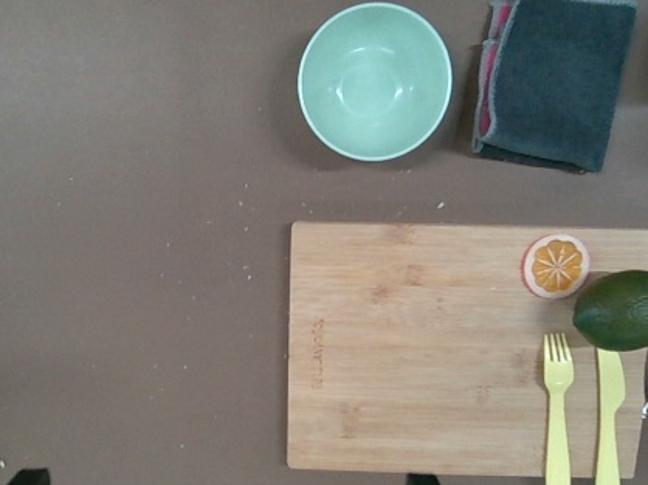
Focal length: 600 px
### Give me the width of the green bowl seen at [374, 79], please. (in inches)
Approximately 4.7 inches.

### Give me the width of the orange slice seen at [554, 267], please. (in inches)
Approximately 2.3 inches.

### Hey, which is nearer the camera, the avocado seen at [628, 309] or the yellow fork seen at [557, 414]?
The avocado.

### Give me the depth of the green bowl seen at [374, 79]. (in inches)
Approximately 19.9 inches.

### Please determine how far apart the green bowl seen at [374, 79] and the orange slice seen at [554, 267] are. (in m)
Approximately 0.226 metres.

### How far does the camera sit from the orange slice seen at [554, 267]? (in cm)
Approximately 52.2 centimetres.

